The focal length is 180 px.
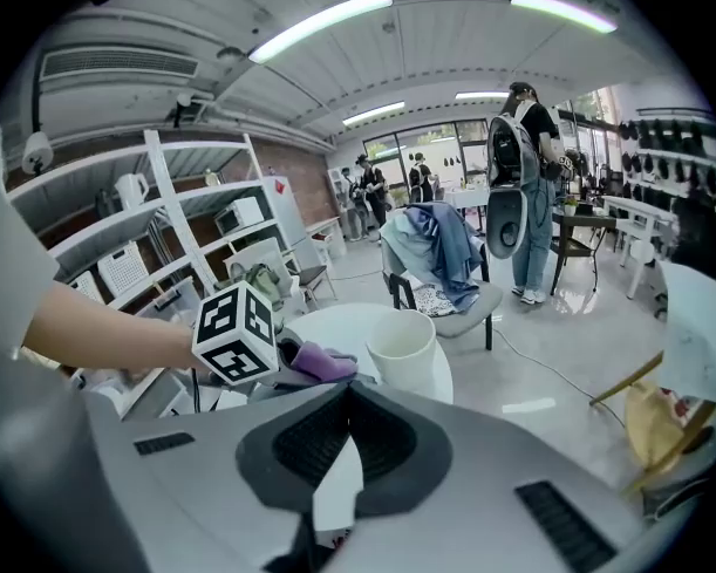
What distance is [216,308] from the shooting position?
0.149m

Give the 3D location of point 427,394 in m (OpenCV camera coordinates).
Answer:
(0.103, 0.157, 0.225)

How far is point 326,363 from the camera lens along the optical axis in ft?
0.817

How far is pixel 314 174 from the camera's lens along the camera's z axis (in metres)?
3.805

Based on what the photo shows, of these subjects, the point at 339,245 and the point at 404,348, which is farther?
the point at 339,245

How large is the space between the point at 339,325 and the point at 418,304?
0.434 metres

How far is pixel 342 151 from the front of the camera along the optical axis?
4299mm

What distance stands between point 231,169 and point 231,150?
678 mm

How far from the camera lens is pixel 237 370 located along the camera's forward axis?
5.75 inches

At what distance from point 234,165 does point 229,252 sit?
1.255m

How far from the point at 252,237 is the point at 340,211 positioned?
2.979m

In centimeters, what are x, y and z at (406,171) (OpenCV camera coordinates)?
(136.2, -324.8, 446.0)

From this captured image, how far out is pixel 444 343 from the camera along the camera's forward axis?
1068 millimetres

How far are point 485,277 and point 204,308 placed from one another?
3.367 ft

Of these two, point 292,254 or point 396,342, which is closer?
point 396,342

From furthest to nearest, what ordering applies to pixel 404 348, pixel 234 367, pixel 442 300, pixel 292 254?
pixel 292 254 > pixel 442 300 > pixel 404 348 > pixel 234 367

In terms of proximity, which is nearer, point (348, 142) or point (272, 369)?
point (272, 369)

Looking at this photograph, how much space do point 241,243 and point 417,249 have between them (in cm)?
174.1

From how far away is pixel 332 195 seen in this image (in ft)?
14.946

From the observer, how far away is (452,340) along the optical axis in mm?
1069

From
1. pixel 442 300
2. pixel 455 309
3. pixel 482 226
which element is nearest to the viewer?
pixel 455 309

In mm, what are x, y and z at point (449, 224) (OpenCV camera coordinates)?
(406, -278, 722)

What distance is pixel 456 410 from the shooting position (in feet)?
0.204
